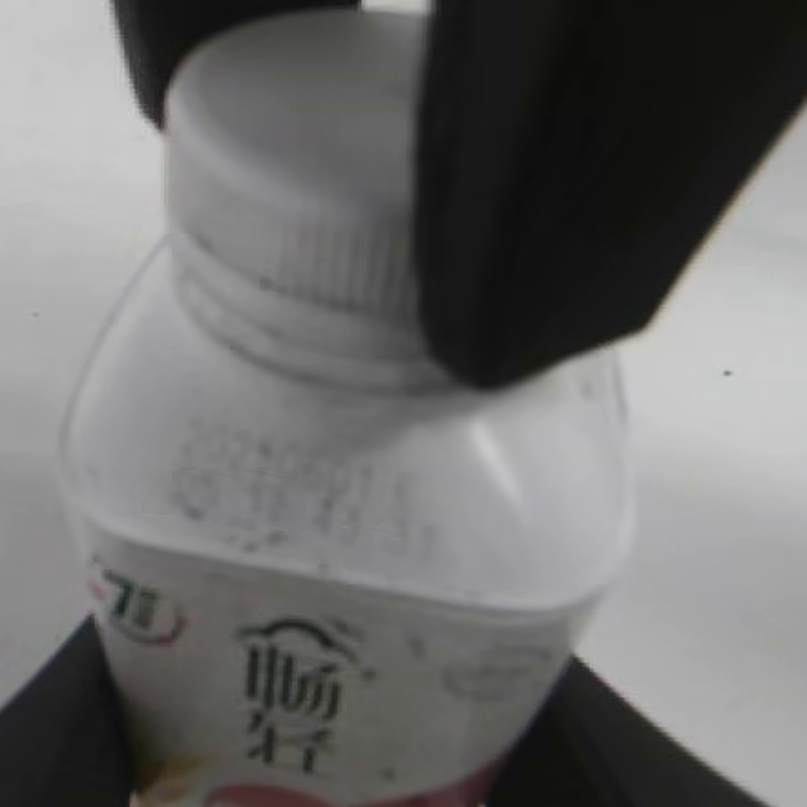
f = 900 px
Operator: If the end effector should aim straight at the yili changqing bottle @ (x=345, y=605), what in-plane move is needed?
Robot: Jog 0.3 cm to the right and 2.9 cm up.
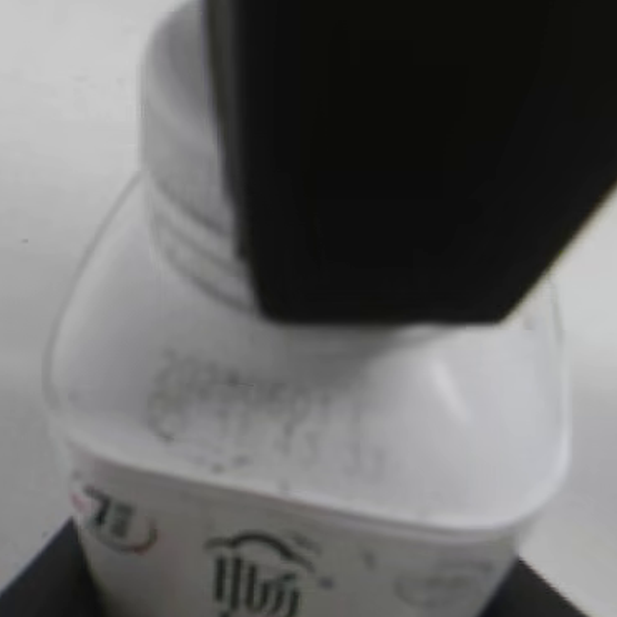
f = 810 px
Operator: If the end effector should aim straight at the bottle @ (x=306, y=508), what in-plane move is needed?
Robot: Jog 0.2 cm to the right and 3.3 cm up.
